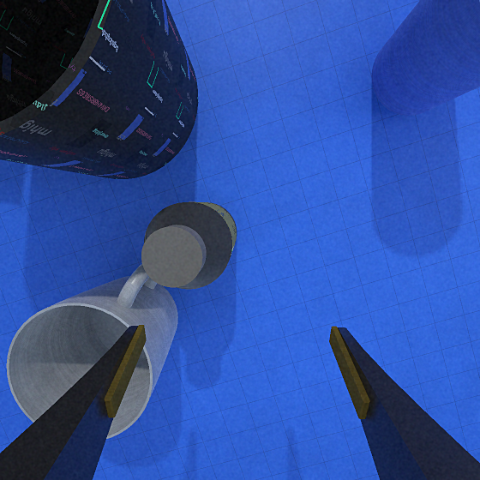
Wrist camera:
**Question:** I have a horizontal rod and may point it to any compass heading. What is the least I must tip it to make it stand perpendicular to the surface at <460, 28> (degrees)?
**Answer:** 1 degree

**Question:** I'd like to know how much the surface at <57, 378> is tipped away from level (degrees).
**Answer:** 86 degrees

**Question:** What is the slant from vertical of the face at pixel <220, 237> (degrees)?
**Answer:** 29 degrees

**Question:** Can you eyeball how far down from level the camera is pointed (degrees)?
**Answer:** 83 degrees

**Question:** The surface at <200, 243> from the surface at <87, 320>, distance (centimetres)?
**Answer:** 17.9 cm

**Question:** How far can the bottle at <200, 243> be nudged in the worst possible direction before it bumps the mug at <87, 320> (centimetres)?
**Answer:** 0.5 cm

